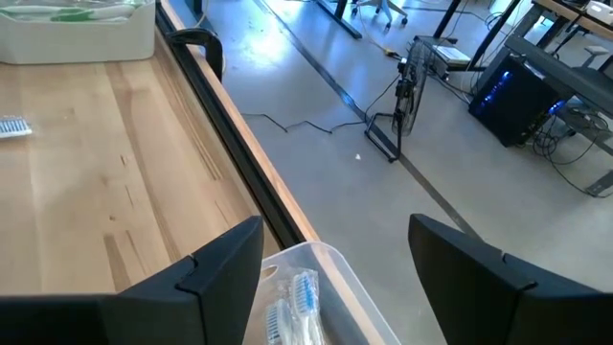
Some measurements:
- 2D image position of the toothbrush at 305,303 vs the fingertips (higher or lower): Lower
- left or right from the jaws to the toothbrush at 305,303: Left
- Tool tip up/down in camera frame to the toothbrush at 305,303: Down
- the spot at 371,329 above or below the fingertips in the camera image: Below
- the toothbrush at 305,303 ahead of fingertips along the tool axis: 0.075 m
